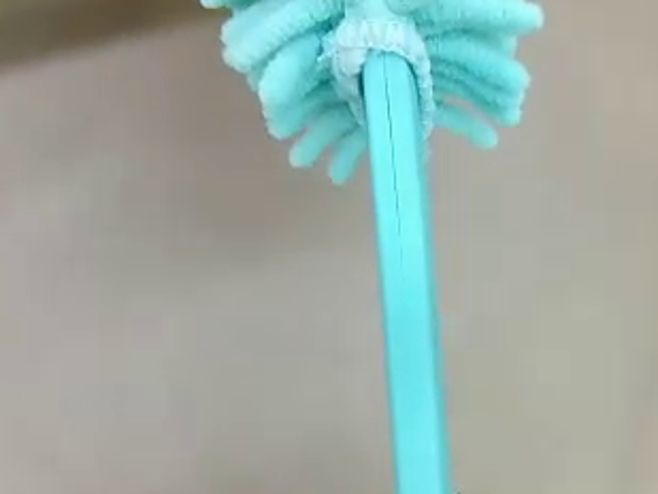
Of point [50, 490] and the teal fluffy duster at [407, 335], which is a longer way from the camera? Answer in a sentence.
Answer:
Ranking point [50, 490] and the teal fluffy duster at [407, 335] by depth, the farther comes out as point [50, 490].
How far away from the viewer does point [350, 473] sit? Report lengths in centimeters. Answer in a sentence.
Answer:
The camera is separated from point [350, 473] by 45.8 cm.
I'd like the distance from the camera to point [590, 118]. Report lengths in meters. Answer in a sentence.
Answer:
The depth of point [590, 118] is 0.508 m.
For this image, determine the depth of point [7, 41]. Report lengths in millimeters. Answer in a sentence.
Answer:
The camera is separated from point [7, 41] by 462 mm.
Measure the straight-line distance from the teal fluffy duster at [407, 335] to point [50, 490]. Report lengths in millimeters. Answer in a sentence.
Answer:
The estimated distance from point [50, 490] to the teal fluffy duster at [407, 335] is 378 mm.
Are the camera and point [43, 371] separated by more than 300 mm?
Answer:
Yes.
